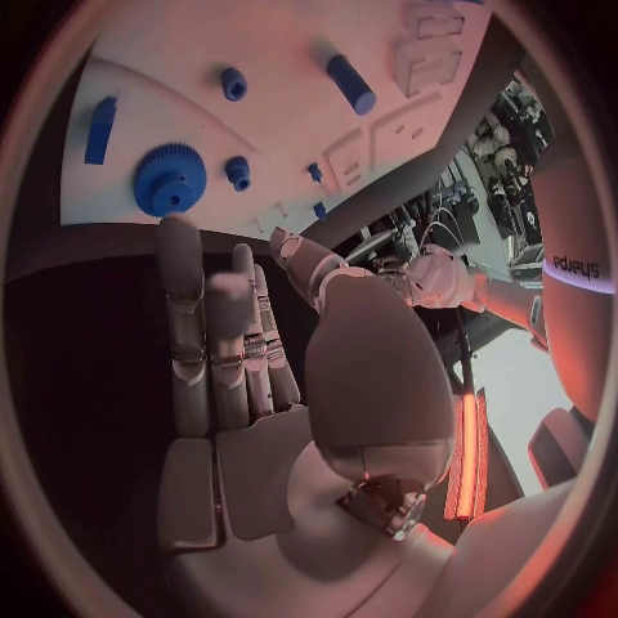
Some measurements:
(1) Point (366, 173) is it farther from camera than point (313, 140)? True or false?
Solution: true
(2) Given 0.06 m, is point (186, 168) nearer the camera than that? True or false?
Solution: false
(3) How much larger is the depth of point (448, 198) than that of point (249, 137) in m? Leave out the unit.
Solution: 0.863
